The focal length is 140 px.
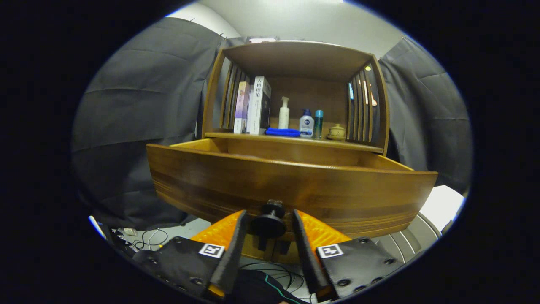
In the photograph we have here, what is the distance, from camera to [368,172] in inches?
4.81

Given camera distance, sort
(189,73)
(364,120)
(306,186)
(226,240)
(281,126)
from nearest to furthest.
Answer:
(226,240) < (306,186) < (364,120) < (281,126) < (189,73)

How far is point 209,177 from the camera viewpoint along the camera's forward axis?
160mm

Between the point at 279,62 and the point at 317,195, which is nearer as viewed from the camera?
the point at 317,195

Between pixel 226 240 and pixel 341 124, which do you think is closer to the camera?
pixel 226 240

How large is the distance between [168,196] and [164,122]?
0.774m

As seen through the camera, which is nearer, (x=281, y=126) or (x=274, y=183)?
(x=274, y=183)

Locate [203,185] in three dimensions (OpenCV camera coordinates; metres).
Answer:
(-0.093, 0.043, 0.166)

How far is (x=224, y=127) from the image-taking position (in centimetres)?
52.7

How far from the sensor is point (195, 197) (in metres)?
0.177

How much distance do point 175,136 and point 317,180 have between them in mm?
942

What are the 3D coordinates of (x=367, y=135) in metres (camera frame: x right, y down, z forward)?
(0.357, -0.097, 0.432)

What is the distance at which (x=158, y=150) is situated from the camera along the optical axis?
0.169 metres

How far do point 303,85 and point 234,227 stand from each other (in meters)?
0.762

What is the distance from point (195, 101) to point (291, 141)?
85.9cm

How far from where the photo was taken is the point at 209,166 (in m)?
0.155

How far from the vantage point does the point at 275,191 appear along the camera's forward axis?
147 mm

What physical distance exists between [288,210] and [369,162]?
1.079 ft

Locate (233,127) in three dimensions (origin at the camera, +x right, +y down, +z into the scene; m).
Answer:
(-0.168, -0.147, 0.560)

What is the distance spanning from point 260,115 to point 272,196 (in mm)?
421

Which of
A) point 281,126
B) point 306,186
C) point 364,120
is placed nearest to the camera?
point 306,186

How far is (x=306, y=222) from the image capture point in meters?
0.111

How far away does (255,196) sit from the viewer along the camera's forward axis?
0.154 meters
